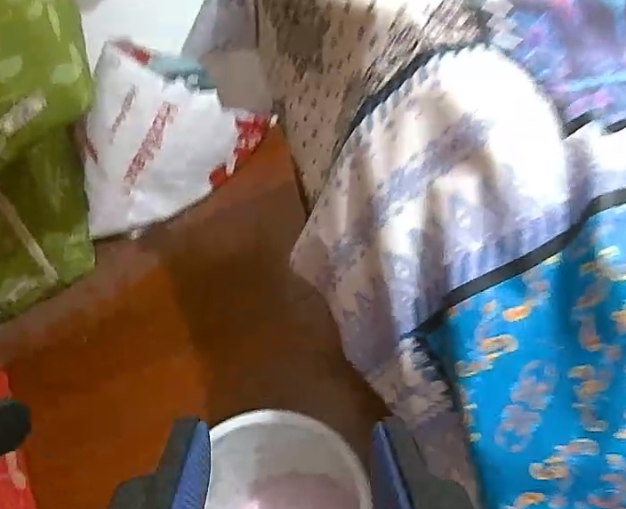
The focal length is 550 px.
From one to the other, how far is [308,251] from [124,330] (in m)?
0.535

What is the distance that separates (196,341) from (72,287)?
270 millimetres

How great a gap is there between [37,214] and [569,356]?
76.7cm

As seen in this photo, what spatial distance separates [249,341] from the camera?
757 millimetres

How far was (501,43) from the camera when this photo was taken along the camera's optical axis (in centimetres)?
27.0

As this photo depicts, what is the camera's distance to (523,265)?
0.253m

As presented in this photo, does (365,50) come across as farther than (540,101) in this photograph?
Yes

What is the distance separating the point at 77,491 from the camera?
655 mm

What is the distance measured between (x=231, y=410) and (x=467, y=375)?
1.634 feet

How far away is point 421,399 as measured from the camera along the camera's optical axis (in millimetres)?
301

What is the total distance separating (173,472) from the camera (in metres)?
0.093

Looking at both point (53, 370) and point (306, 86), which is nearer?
point (306, 86)

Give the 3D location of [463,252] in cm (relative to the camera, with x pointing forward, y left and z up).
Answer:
(26.5, -7.5, 0.2)

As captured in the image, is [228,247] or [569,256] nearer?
[569,256]

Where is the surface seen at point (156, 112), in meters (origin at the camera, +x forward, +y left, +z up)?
(0.806, 0.238, 0.222)

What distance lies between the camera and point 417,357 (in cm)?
29.7

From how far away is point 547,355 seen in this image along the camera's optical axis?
239 mm

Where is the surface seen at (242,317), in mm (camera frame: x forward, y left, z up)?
(781, 101, -90)

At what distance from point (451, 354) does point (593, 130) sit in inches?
5.38

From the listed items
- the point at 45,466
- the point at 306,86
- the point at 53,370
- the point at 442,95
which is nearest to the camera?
the point at 442,95

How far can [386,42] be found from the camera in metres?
0.280

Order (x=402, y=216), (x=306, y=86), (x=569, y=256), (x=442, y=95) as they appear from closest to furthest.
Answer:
(x=569, y=256)
(x=442, y=95)
(x=402, y=216)
(x=306, y=86)

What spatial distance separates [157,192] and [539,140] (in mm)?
730
